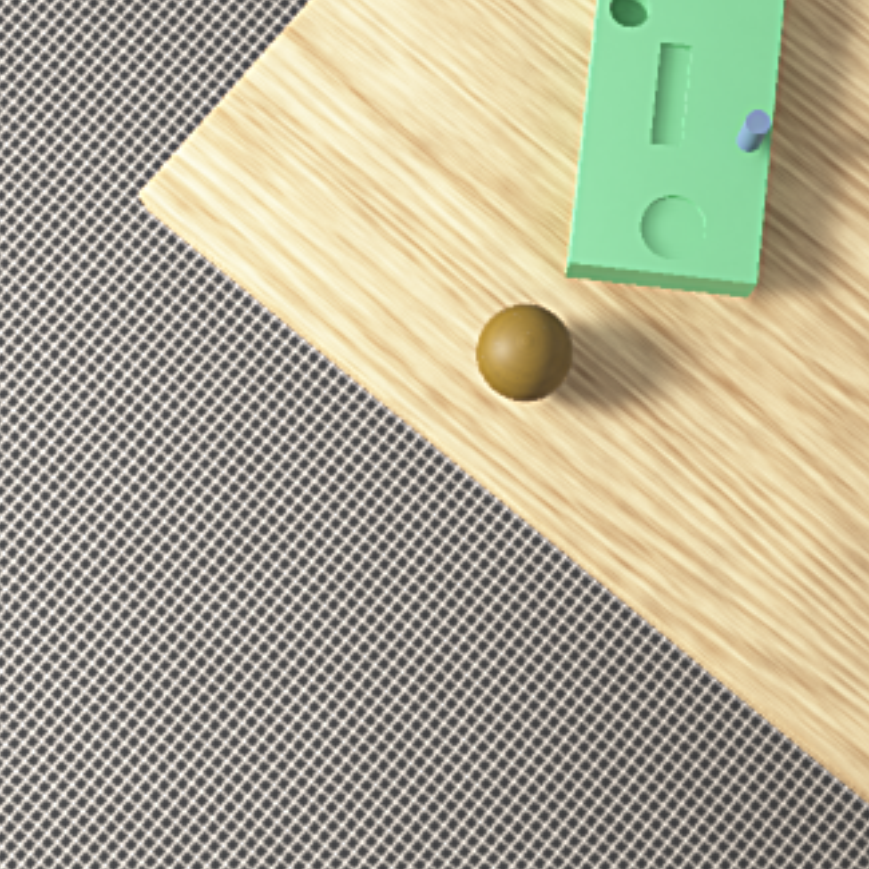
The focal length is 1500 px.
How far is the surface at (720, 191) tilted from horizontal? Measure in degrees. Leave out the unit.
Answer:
0
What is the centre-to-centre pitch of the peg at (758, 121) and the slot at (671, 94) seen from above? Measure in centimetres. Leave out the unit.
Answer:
5.3
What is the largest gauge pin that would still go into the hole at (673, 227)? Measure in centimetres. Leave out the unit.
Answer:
3.9
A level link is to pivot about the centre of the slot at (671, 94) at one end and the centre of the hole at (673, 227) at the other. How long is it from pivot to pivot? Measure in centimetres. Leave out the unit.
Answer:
8.1
